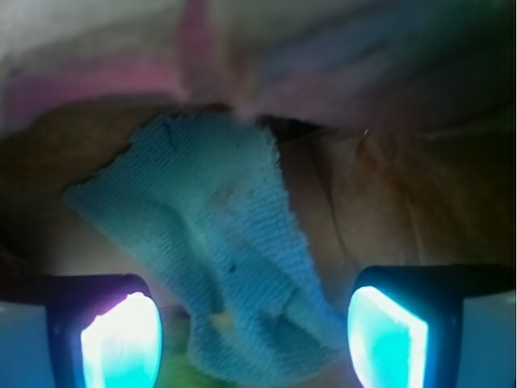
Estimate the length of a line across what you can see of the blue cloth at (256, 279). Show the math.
Real size ≈ 12.0 cm
Edge pixels: (139, 129), (324, 366)
Size in the image = √((324 - 139)² + (366 - 129)²) = 301 px
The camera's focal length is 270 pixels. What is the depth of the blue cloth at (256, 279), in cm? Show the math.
Distance = focal length × real size / size in the image = 270 × 12.0 / 301 = 10.8 cm
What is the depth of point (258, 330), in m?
0.086
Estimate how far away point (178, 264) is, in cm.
10.2
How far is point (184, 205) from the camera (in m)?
0.114
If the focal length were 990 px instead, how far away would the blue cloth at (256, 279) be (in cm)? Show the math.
Distance = focal length × real size / size in the image = 990 × 12.0 / 301 = 39.5 cm
